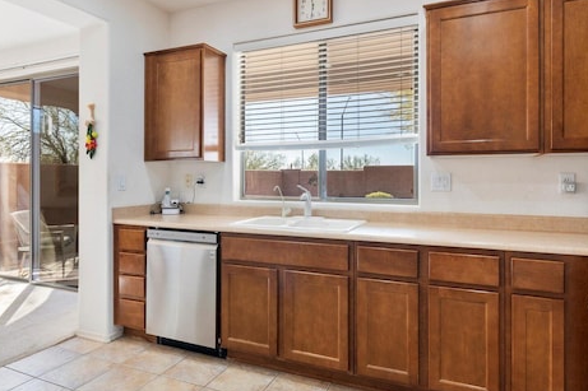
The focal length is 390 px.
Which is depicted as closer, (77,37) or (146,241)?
(146,241)

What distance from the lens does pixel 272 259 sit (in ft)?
8.18

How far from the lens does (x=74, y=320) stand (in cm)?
339

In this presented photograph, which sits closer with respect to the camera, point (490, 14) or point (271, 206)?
point (490, 14)

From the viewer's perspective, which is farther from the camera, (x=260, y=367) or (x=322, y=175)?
(x=322, y=175)

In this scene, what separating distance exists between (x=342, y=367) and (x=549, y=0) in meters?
2.32

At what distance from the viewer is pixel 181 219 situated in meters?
3.03

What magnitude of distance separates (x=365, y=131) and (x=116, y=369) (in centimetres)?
236

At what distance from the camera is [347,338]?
91.5 inches

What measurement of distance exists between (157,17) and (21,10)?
1.17 m

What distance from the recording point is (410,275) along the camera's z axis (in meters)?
2.16

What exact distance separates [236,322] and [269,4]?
2465 mm

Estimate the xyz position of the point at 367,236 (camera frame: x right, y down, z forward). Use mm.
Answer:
(416, 227, 2232)

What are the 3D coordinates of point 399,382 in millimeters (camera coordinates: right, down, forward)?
(580, 1025, 2215)

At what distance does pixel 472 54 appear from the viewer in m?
2.24

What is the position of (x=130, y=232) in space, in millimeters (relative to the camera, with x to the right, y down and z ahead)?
(-1240, 277, 2982)

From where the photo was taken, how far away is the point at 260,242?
252 centimetres

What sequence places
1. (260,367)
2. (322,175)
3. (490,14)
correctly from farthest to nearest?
(322,175) > (260,367) > (490,14)

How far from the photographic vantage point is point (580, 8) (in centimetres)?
202

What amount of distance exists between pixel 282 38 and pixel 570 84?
1995 mm

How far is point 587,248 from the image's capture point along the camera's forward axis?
6.02 feet

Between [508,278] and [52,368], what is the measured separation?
2.78 meters

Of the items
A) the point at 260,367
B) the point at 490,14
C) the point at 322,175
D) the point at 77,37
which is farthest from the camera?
the point at 77,37
